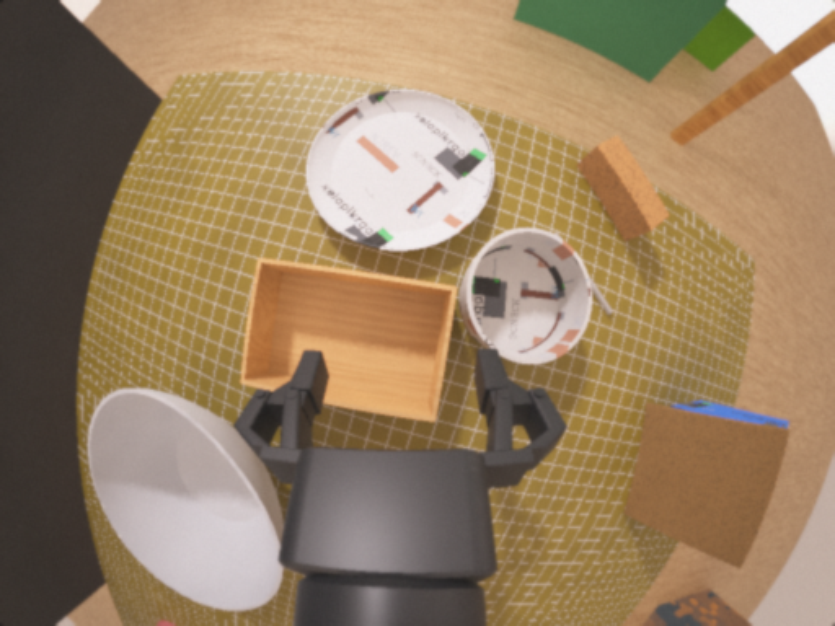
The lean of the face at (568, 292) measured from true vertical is 3°.
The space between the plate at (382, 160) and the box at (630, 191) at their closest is 0.079 metres.
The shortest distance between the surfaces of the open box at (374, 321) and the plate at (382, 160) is 0.020 metres.
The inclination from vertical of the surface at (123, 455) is 25°.
